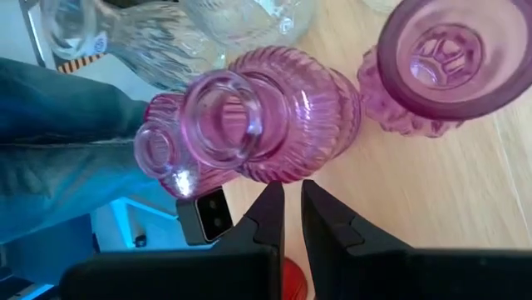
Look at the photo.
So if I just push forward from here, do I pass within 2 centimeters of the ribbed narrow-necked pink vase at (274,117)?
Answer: no
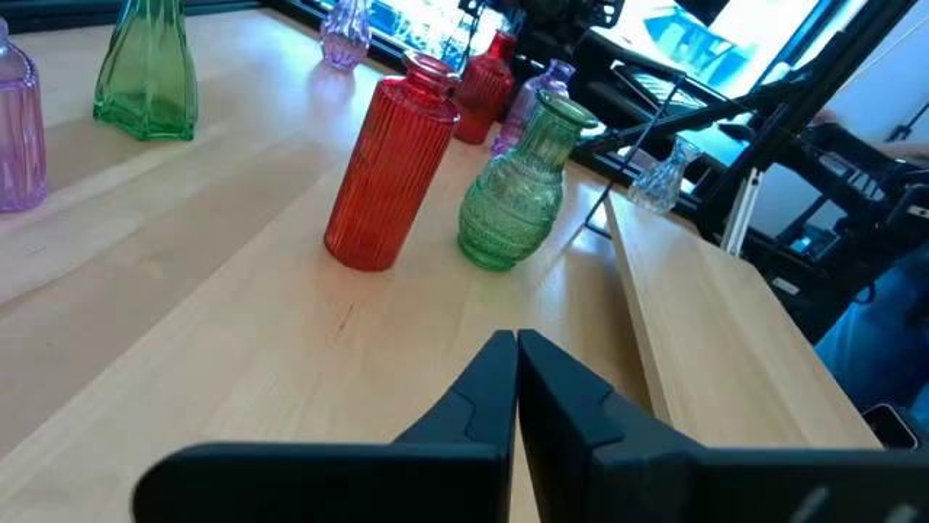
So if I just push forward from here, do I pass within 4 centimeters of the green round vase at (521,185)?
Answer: yes
